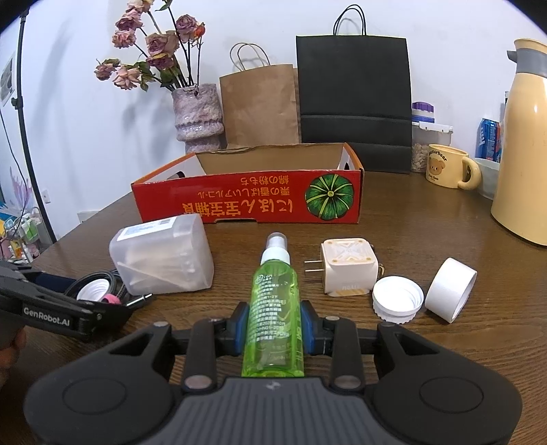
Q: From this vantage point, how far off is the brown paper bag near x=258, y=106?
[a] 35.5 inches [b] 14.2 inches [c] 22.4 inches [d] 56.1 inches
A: [c]
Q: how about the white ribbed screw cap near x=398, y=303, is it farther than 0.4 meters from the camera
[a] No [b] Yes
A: [a]
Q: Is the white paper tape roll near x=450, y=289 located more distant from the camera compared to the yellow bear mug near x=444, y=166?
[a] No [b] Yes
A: [a]
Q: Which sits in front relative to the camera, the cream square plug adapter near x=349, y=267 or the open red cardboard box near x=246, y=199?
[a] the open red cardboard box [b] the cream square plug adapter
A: [b]
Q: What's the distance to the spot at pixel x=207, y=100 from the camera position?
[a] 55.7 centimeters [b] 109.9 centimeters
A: [a]
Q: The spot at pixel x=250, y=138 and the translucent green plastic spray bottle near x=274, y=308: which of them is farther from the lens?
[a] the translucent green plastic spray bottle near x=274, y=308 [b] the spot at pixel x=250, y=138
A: [b]
